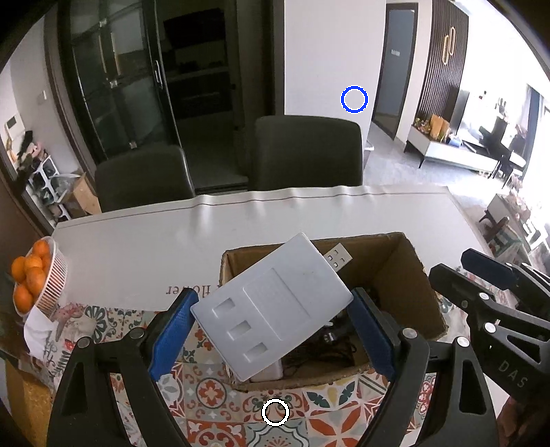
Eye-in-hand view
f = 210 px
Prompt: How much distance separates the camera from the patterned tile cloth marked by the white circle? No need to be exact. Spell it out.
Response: twenty-three centimetres

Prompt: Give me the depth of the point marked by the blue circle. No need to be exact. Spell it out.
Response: one hundred six centimetres

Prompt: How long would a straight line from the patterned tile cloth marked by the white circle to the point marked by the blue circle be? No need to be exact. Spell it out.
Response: one hundred forty-eight centimetres

